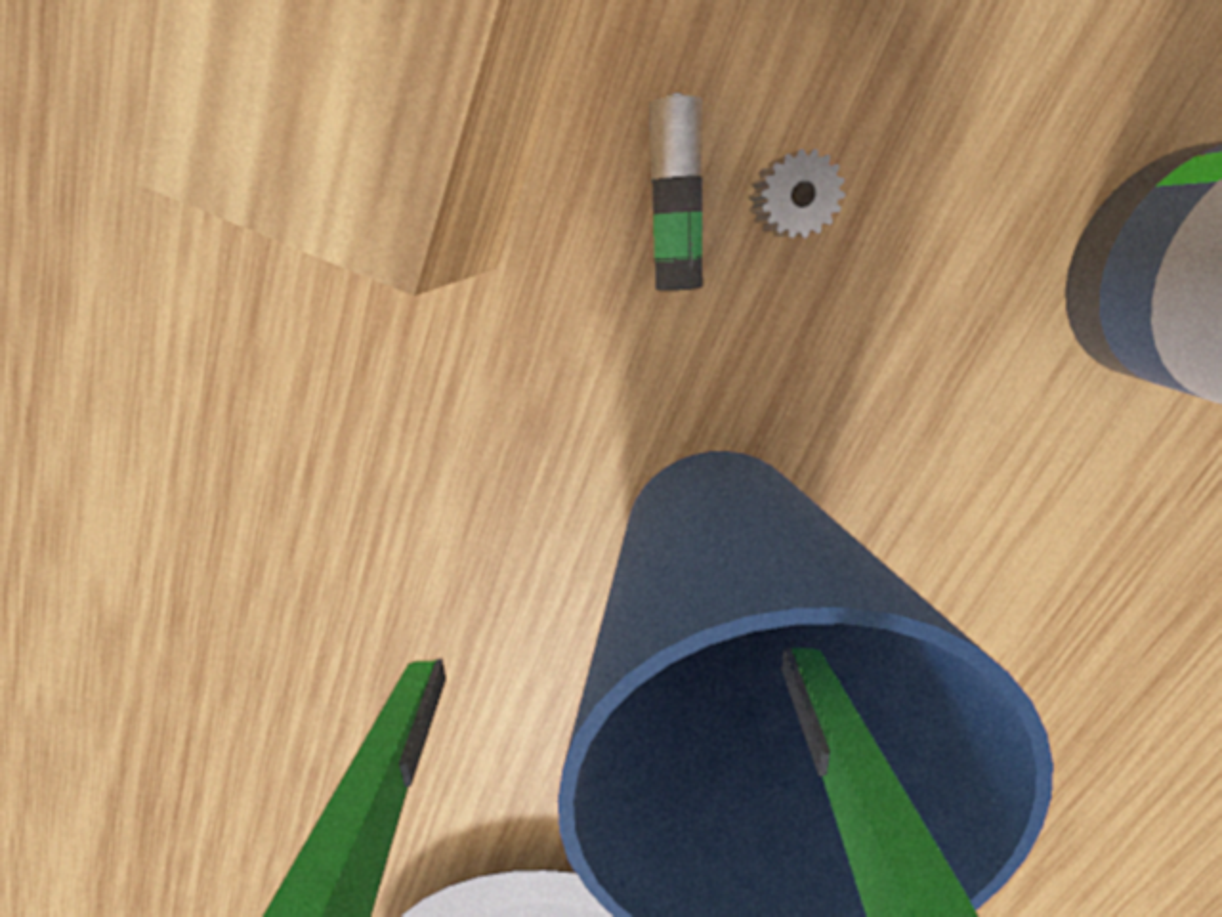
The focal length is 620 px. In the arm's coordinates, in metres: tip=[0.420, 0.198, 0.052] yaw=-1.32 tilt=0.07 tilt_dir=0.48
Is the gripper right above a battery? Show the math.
Battery: at (676, 191)
Where the gripper would land: (614, 608)
Gap right in the image: about 0.020 m
Gap up in the image: about 0.090 m
Image right, in the arm's axes = (cos(yaw), sin(yaw)) = (cos(-1.32), sin(-1.32)) = (0.248, -0.969)
Image up, in the arm's axes = (-sin(yaw), cos(yaw)) = (0.969, 0.248)
Move = gap right * image right + gap up * image up = 0.020 * (0.248, -0.969) + 0.090 * (0.969, 0.248) = (0.092, 0.003) m
New position = tip + move = (0.420, 0.198) + (0.092, 0.003) = (0.512, 0.201) m
Distance to move = sqrt(0.092^2 + 0.003^2) = 0.092 m
Lined up (within 0.02 m)? 0.092 >= 0.02, so no
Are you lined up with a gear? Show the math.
Gear: at (808, 193)
Where the gripper would land: (614, 608)
Gap right in the image: about 0.057 m
Gap up in the image: about 0.088 m
Image right, in the arm's axes = (cos(yaw), sin(yaw)) = (cos(-1.32), sin(-1.32)) = (0.248, -0.969)
Image up, in the arm's axes = (-sin(yaw), cos(yaw)) = (0.969, 0.248)
Move = gap right * image right + gap up * image up = 0.057 * (0.248, -0.969) + 0.088 * (0.969, 0.248) = (0.099, -0.033) m
New position = tip + move = (0.420, 0.198) + (0.099, -0.033) = (0.519, 0.165) m
Distance to move = sqrt(0.099^2 + (-0.033)^2) = 0.104 m
Lined up (within 0.02 m)? 0.104 >= 0.02, so no
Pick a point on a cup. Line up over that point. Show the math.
Cup: at (726, 728)
Where the gripper would land: (614, 608)
Gap right in the image: about 0.031 m
Gap up in the image: about -0.059 m
Image right, in the arm's axes = (cos(yaw), sin(yaw)) = (cos(-1.32), sin(-1.32)) = (0.248, -0.969)
Image up, in the arm's axes = (-sin(yaw), cos(yaw)) = (0.969, 0.248)
Move = gap right * image right + gap up * image up = 0.031 * (0.248, -0.969) + (-0.059) * (0.969, 0.248) = (-0.049, -0.045) m
New position = tip + move = (0.420, 0.198) + (-0.049, -0.045) = (0.371, 0.153) m
Distance to move = sqrt((-0.049)^2 + (-0.045)^2) = 0.067 m
Lined up before the move (within 0.02 m)? 0.067 >= 0.02, so no
